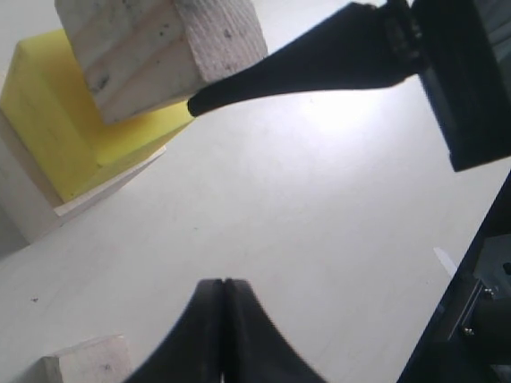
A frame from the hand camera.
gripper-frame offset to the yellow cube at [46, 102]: left 8 cm, up 4 cm and forward 9 cm
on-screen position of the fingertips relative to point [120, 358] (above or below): above
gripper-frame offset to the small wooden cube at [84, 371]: left 8 cm, down 11 cm and forward 10 cm
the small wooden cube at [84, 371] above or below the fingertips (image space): below
